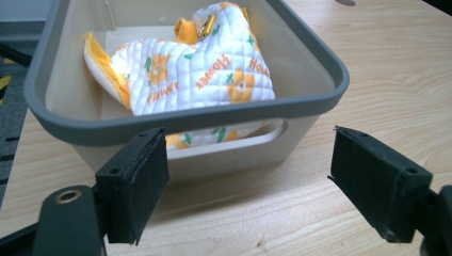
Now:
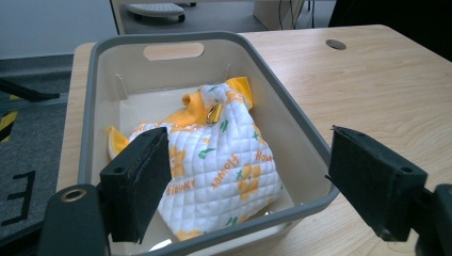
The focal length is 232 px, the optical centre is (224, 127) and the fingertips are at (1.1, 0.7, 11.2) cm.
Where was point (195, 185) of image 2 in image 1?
[178, 86]
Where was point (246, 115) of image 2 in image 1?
[241, 18]
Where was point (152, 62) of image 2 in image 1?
out of view
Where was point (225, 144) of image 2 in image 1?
[215, 44]
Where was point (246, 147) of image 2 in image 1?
[239, 50]
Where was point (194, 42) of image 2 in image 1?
out of view
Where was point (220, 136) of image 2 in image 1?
[210, 40]
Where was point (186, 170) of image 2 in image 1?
[169, 73]
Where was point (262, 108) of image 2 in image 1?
[262, 39]
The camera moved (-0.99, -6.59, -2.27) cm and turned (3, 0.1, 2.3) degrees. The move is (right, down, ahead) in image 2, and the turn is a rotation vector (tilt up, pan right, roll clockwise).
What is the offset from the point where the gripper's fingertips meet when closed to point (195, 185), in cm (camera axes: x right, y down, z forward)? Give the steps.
Same point in image 1: (178, 86)
Lens distortion: small
Corrected for the turn = (178, 86) rotated by (-3, -0.1, -2.3) degrees = (177, 100)
Shift in y = 100 - 185 = -85 px
Pixels from centre = 100 - 127 = -27 px
Depth = (focal length * move down - pixels from centre * move ahead) / shift = (232 * (-6.59) - (-27) * (-2.27)) / (-85) = (-1528.88 - 61.29) / (-85) = -1590.17 / (-85) = 18.7 cm
Right of the camera = (x - centre x) * depth / focal length = (195 - 224) * 18.7 / 232 = -2.3 cm
Down from the camera = (y - centre y) * depth / focal length = (185 - 127) * 18.7 / 232 = 4.7 cm
Offset = (right, down, depth) - fingertips = (-2.3, 4.7, 18.7) - (1.1, 0.7, 11.2) = (-3.4, 4.0, 7.5) cm
Between the fingers? no
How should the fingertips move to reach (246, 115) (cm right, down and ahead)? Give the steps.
Same point in image 1: (241, 18)
Lens distortion: small
Corrected for the turn = (241, 18) rotated by (-3, -0.1, -2.3) degrees = (236, 32)
Shift in y = 32 - 115 = -83 px
Pixels from centre = 32 - 127 = -95 px
Depth = (focal length * move down - pixels from centre * move ahead) / shift = (232 * (-6.59) - (-95) * (-2.27)) / (-83) = (-1528.88 - 215.65) / (-83) = -1744.53 / (-83) = 21.0 cm
Right of the camera = (x - centre x) * depth / focal length = (246 - 224) * 21.0 / 232 = 2.0 cm
Down from the camera = (y - centre y) * depth / focal length = (115 - 127) * 21.0 / 232 = -1.1 cm
Offset = (right, down, depth) - fingertips = (2.0, -1.1, 21.0) - (1.1, 0.7, 11.2) = (0.9, -1.8, 9.8) cm
Between the fingers? no
